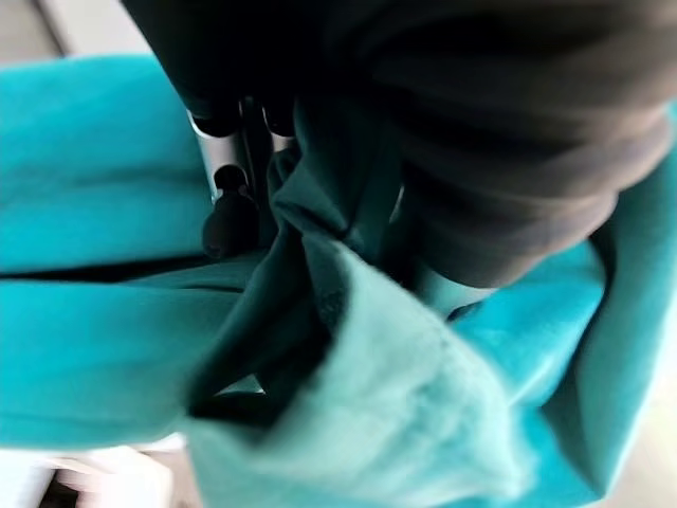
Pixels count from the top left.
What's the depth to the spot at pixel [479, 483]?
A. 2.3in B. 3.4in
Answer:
B. 3.4in
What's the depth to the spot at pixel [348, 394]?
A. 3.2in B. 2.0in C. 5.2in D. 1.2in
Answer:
A. 3.2in
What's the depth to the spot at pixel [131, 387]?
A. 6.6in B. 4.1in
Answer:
B. 4.1in
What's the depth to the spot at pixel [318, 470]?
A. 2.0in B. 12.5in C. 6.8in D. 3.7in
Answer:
D. 3.7in
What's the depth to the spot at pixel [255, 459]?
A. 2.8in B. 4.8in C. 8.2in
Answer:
A. 2.8in
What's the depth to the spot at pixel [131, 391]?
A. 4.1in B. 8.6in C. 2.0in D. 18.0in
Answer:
A. 4.1in
